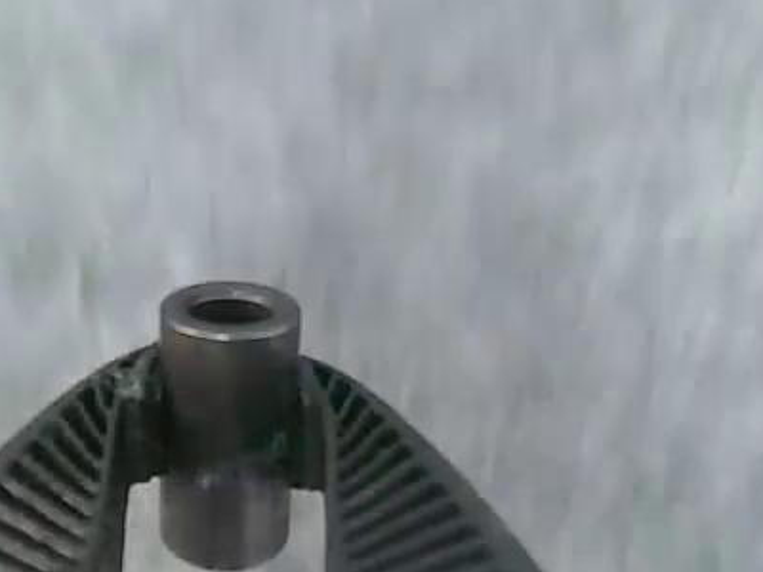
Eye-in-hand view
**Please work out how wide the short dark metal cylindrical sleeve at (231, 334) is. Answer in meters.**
0.016

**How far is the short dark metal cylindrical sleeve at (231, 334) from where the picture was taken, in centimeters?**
10.9

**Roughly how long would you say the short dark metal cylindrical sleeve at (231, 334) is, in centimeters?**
3.9

